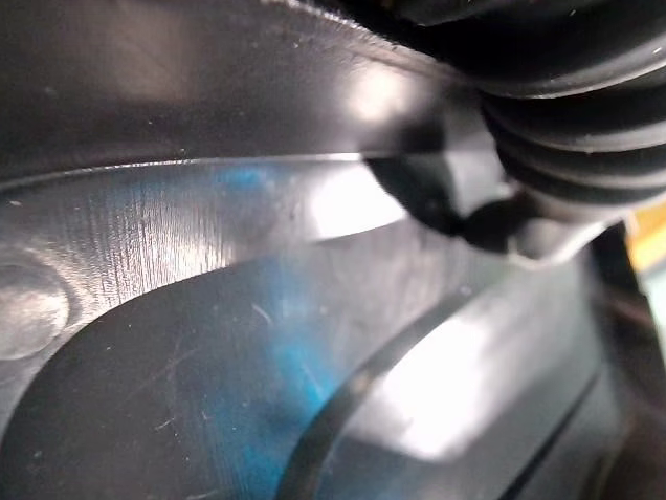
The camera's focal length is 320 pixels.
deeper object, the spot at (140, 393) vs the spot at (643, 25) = the spot at (140, 393)
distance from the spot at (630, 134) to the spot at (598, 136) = 0.008 m
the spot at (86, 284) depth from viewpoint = 0.061 m
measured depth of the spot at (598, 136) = 0.061 m
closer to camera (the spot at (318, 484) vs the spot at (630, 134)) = the spot at (630, 134)
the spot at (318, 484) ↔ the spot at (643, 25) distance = 0.104 m
